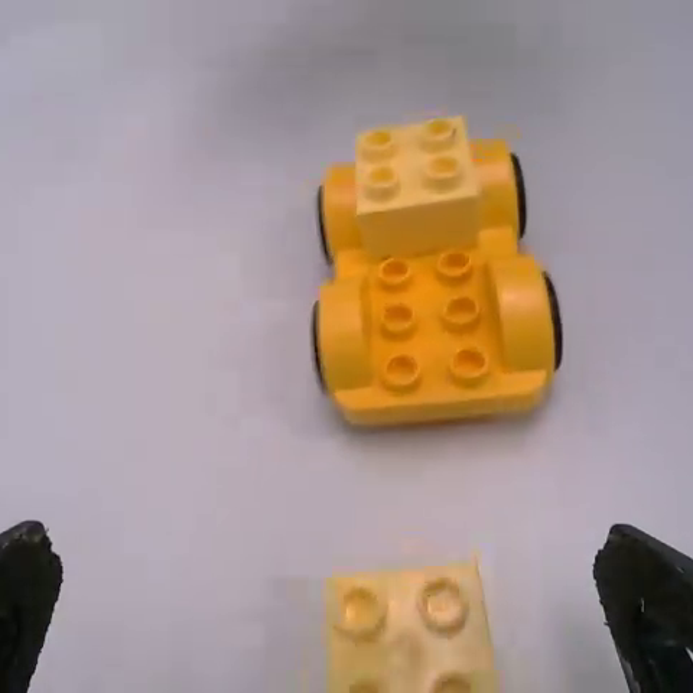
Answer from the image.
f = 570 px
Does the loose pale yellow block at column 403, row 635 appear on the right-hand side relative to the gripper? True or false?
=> True.
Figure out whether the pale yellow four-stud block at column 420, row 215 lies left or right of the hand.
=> Right.
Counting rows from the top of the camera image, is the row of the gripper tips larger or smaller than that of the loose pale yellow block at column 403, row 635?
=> Smaller.
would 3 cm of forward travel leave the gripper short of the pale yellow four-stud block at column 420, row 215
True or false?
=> True.
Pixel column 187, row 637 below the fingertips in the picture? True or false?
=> True.
